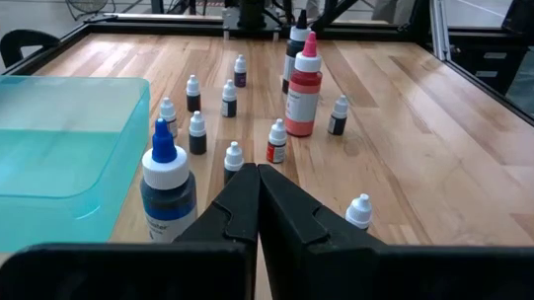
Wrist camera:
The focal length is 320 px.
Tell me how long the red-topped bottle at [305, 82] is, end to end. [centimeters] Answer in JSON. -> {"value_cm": 11.8}
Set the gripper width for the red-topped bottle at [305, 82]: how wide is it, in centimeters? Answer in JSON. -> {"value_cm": 3.2}
